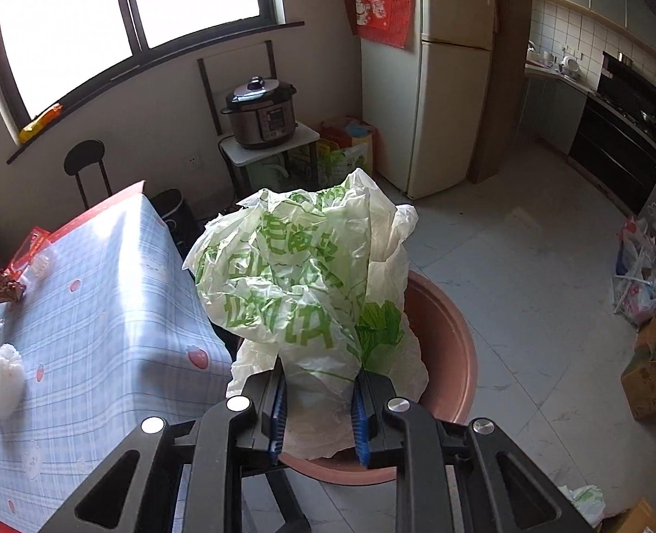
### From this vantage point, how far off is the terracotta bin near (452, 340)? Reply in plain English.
296 millimetres.

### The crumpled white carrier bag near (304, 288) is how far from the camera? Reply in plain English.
Maybe 95 millimetres.

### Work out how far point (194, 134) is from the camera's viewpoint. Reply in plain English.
It's roughly 1188 millimetres from the lens.

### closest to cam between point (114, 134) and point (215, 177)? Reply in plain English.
That would be point (114, 134).

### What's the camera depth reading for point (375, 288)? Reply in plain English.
110 millimetres.

